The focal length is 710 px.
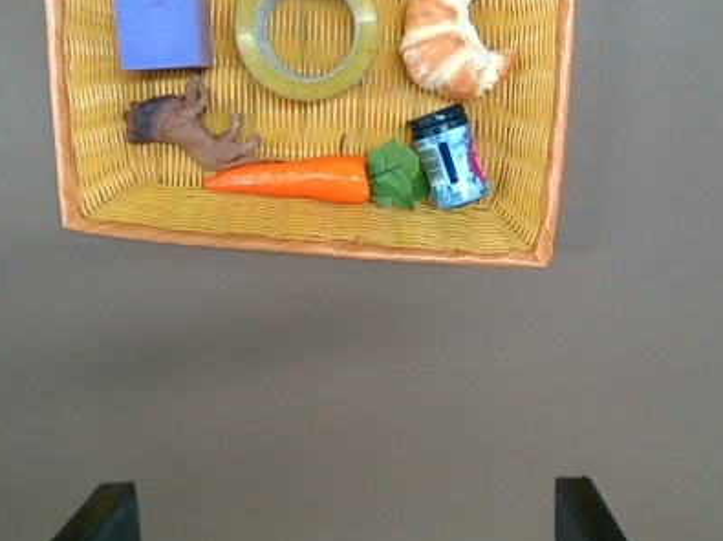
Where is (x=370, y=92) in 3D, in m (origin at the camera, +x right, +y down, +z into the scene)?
(0.008, -0.151, 0.594)

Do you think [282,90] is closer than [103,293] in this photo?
Yes

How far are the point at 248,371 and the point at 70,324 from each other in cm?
16.4

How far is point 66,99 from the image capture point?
1.798 ft

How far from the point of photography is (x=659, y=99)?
1.907ft

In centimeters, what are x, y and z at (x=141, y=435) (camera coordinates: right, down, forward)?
(-20.1, 15.1, 66.7)

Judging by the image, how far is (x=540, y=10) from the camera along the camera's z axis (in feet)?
1.75

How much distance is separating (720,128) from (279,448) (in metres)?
0.48

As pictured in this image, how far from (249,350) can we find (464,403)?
0.654ft

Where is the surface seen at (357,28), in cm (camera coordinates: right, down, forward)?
(-0.3, -19.0, 54.6)

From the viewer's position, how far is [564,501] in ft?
0.46

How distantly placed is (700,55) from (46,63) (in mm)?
554

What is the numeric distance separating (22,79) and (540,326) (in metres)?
0.50

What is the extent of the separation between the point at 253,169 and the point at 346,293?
0.14 m

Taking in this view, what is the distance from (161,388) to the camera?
0.66m

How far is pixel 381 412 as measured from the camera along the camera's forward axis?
65.3 cm

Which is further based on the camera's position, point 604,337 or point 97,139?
point 604,337

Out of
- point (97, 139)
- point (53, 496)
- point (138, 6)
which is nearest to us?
point (138, 6)

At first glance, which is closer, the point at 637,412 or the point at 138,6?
the point at 138,6

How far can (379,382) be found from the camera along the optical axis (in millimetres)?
647

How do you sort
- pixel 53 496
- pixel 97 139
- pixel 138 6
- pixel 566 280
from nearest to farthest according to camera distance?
pixel 138 6, pixel 97 139, pixel 566 280, pixel 53 496

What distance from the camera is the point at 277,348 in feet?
2.12

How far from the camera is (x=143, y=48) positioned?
537mm
